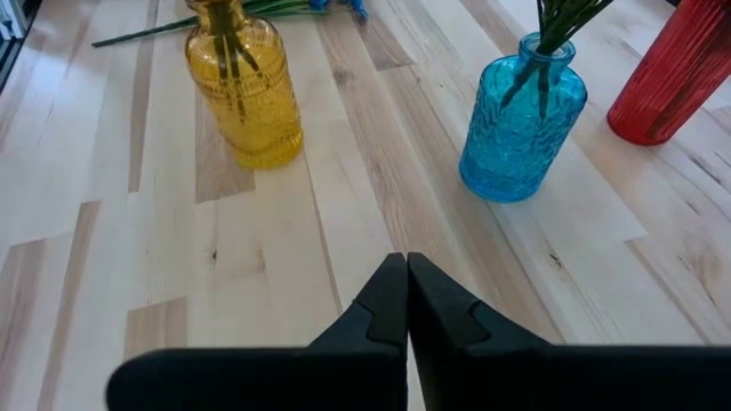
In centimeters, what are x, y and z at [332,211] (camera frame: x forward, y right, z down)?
(27.4, -2.8, 0.2)

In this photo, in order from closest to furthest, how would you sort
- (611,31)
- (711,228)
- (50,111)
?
(711,228), (50,111), (611,31)

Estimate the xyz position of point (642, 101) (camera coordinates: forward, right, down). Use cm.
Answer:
(28.2, 21.0, -8.3)

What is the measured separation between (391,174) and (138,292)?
19.6 centimetres

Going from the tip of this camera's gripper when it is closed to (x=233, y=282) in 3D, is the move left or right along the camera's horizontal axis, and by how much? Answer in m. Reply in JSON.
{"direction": "left", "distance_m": 0.102}

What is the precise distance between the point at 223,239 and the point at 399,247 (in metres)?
0.12

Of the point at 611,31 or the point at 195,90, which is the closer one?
the point at 195,90

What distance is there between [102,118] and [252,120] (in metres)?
0.18

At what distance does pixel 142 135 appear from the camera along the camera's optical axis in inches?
12.81

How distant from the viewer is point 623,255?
24.8 centimetres

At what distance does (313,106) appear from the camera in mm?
340

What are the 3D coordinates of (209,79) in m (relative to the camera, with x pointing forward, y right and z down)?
(0.237, -0.105, -0.084)

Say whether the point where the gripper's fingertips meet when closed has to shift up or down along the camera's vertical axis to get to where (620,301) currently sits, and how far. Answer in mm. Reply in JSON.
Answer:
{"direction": "down", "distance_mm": 40}

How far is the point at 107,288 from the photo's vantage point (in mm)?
244

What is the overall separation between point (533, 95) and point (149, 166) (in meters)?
0.29

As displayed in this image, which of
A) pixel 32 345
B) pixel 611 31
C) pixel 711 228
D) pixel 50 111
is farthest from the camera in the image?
pixel 611 31

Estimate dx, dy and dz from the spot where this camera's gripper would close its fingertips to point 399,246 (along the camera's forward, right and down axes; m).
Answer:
(0.147, 0.009, 0.007)

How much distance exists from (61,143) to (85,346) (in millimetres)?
200

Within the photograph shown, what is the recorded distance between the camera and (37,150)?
31.8 centimetres

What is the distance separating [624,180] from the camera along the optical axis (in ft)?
0.93

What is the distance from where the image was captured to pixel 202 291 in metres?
0.24

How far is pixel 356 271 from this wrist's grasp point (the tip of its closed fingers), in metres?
0.14

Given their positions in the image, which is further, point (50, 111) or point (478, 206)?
point (50, 111)

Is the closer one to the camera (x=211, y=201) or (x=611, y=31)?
(x=211, y=201)

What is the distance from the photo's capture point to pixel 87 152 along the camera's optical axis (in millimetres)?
315

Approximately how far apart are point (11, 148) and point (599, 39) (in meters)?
0.57

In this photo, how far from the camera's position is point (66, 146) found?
319 mm
